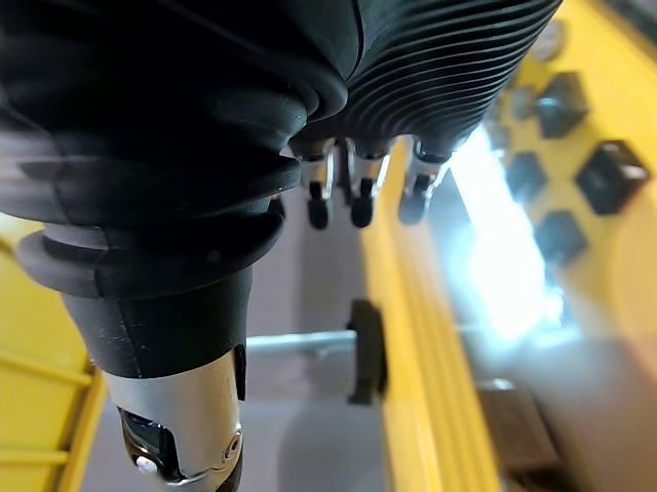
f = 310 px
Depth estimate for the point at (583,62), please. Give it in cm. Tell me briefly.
In this image, the depth of the point at (583,62) is roughly 62.5 cm.
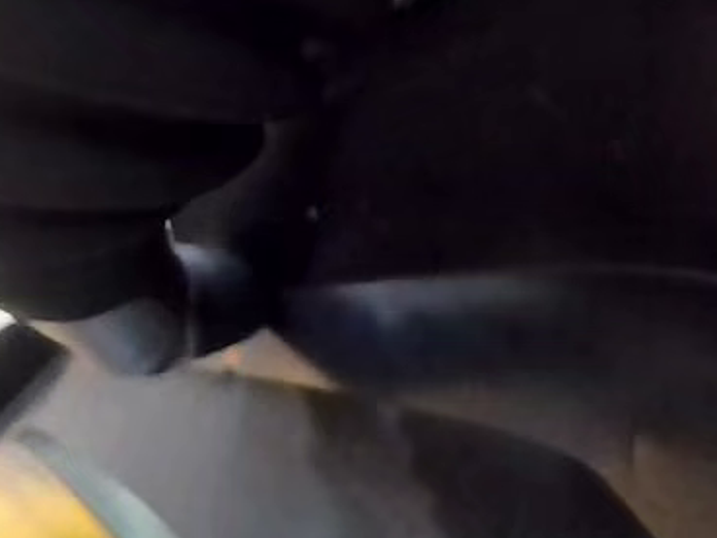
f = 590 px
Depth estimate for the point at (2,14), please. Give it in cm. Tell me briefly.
In this image, the depth of the point at (2,14) is roughly 4.5 cm.
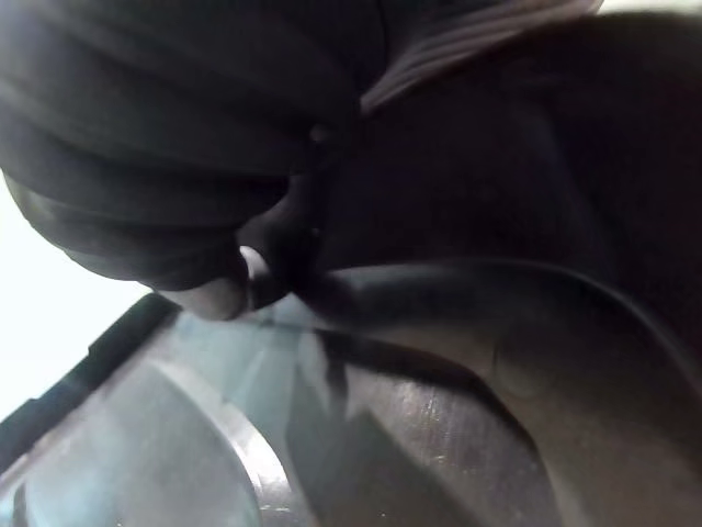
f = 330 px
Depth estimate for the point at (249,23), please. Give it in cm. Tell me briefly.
In this image, the depth of the point at (249,23) is roughly 4.2 cm.
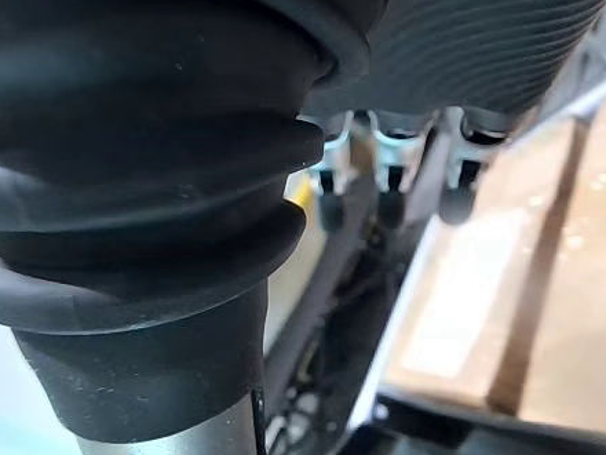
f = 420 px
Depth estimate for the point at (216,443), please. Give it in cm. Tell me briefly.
In this image, the depth of the point at (216,443) is roughly 8.1 cm.
